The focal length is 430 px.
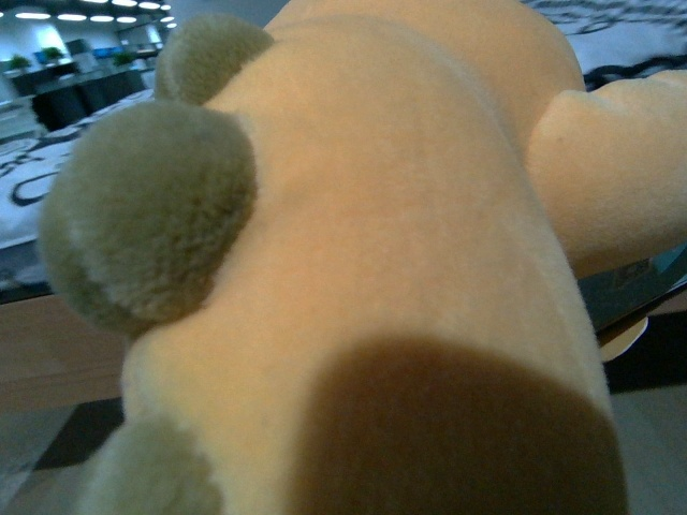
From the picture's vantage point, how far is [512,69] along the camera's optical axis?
0.330 ft

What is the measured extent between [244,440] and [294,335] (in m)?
0.014

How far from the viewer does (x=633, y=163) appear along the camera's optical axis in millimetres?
97

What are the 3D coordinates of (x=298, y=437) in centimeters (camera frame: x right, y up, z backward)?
(-0.5, -2.1, -5.0)

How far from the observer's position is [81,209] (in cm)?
4.9

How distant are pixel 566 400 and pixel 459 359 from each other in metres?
0.017

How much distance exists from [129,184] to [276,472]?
0.038 metres

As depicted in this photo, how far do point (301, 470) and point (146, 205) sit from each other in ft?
0.117

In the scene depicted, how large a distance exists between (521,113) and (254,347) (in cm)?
8.3

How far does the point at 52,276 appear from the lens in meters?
0.053

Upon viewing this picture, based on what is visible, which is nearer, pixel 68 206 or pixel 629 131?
pixel 68 206

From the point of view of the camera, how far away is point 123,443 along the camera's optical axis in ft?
0.173

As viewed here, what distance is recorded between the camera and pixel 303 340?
0.173ft

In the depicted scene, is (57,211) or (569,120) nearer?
(57,211)

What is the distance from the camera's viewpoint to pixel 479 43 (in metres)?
0.101

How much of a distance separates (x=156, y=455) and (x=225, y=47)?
6.5 centimetres

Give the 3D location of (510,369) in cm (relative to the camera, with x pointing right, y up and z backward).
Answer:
(2.2, -1.4, -5.7)

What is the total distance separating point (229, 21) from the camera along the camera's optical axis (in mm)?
76

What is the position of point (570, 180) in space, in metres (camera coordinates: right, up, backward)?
(0.052, 0.019, -0.097)

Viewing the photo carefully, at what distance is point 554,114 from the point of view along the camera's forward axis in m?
0.100

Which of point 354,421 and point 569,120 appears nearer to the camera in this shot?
point 354,421
